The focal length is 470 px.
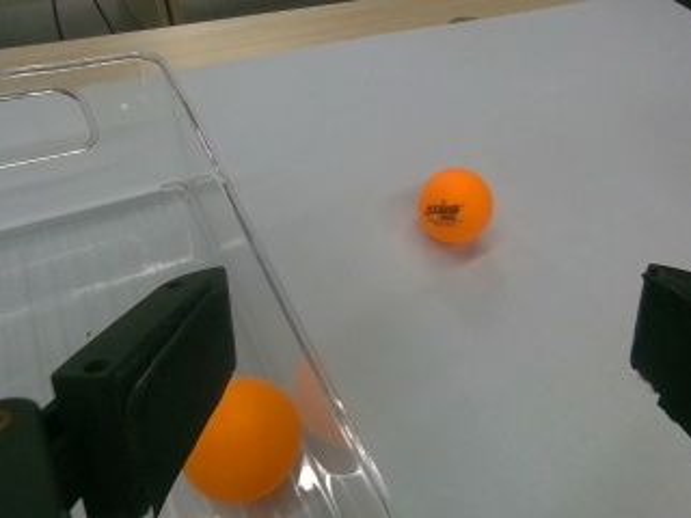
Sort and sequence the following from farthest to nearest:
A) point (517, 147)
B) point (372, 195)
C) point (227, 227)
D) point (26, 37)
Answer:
point (26, 37) → point (517, 147) → point (372, 195) → point (227, 227)

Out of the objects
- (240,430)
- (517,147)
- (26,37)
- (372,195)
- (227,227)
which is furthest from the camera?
(26,37)

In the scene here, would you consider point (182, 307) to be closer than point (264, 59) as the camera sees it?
Yes

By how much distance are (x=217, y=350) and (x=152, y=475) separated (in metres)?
0.024

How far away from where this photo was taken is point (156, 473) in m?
0.070

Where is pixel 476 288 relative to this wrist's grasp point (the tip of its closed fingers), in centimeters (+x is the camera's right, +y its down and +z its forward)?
(4.9, 0.8, 12.8)

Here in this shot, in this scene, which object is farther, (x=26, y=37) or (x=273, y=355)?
(x=26, y=37)

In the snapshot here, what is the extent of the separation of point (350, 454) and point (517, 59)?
1.142ft

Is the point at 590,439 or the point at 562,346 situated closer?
the point at 590,439

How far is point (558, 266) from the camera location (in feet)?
0.828

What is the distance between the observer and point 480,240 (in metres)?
0.260

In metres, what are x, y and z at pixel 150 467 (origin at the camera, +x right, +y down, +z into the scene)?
(-0.027, 0.029, 0.068)

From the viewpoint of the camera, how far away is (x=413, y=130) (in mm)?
316

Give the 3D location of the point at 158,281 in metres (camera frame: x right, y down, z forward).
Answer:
(-0.088, 0.011, 0.232)

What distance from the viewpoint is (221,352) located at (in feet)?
0.292

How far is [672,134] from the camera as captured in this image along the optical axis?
0.338 meters

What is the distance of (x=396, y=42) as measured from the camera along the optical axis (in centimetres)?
38.5

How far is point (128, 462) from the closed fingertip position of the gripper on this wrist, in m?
0.071

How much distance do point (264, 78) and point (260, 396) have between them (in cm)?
25.3

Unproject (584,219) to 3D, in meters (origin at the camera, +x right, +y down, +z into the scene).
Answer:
(0.147, -0.025, 0.276)

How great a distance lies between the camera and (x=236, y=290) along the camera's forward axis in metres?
0.231

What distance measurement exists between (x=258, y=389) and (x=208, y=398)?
0.260 ft

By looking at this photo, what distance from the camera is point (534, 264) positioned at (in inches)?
9.92

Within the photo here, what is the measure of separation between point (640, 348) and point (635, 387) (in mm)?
163

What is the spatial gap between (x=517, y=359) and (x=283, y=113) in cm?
21.4

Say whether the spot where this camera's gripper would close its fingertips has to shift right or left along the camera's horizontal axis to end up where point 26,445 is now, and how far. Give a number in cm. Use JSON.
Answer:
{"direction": "left", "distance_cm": 5.7}

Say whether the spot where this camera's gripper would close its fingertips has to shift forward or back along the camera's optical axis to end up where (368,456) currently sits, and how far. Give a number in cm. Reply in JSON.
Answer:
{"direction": "forward", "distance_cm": 7.5}
